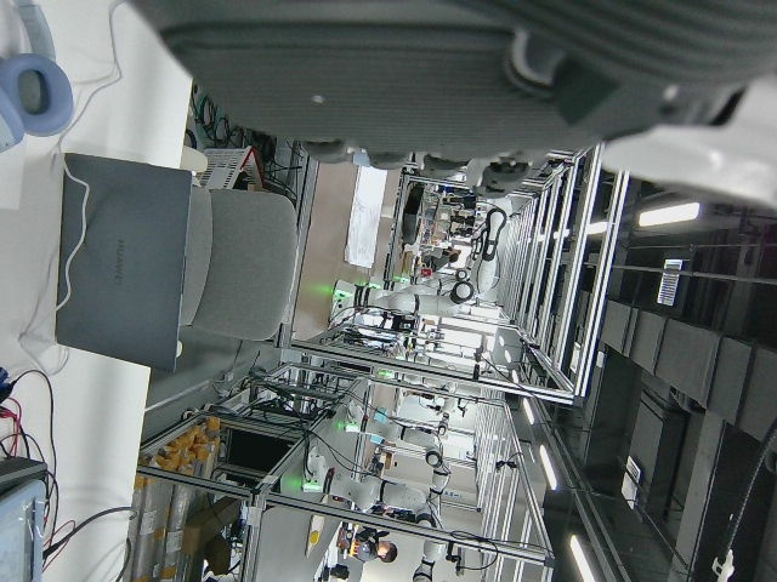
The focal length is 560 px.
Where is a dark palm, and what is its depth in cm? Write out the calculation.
Pixel: (425, 62)
Opposite edges: (194, 80), (753, 80)
Span in pixels = 753 - 194 = 559 px
Actual span: about 8.9 cm
Depth = focal length * actual span / span in pixels = 560 * 8.9 / 559 = 8.9 cm
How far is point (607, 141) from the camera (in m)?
0.102
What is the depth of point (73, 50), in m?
0.840
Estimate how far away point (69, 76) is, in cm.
84.0
